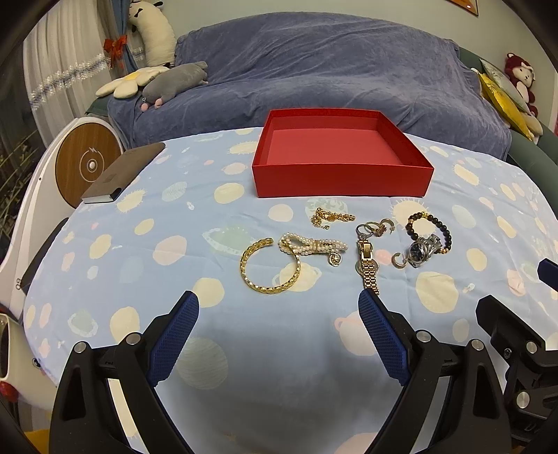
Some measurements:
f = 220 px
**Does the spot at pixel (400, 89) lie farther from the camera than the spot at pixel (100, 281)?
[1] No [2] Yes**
[2] Yes

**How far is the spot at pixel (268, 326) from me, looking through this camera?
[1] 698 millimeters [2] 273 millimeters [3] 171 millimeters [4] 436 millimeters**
[3] 171 millimeters

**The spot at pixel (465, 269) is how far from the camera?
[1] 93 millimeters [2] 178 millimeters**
[2] 178 millimeters

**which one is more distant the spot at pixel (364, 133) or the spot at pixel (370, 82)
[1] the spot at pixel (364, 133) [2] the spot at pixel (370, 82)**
[2] the spot at pixel (370, 82)

